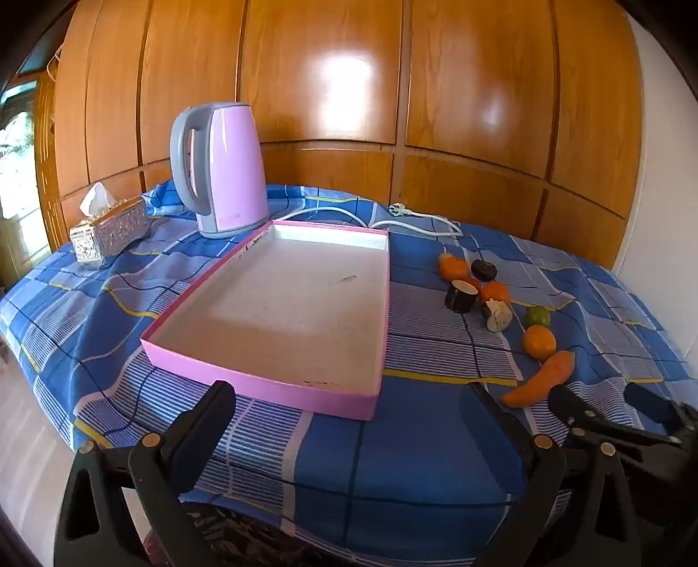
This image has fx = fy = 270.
Tell me the distance from the viewpoint to the surface at (329, 107).
[A] 47.4 cm
[B] 23.1 cm
=> A
Need to know if the surface at (522, 309) is further from the camera than the surface at (165, 389).
[A] Yes
[B] No
=> A
So how far away from us is the surface at (449, 199) in this picture?
[A] 86.1 cm
[B] 55.8 cm
=> B
Of the two, the surface at (313, 219) and the surface at (445, 260), which one is farther back?
[A] the surface at (313, 219)
[B] the surface at (445, 260)
=> A
Find the real distance, not the image one, between the surface at (445, 260) and the surface at (313, 219).
[A] 13.8 cm
[B] 27.6 cm
[C] 110.0 cm
[D] 55.1 cm
=> B
How far would I have to move to get from the surface at (165, 389) to the surface at (522, 309) in a straight line?
[A] 40.2 cm
[B] 20.1 cm
[C] 80.7 cm
[D] 10.0 cm
=> A
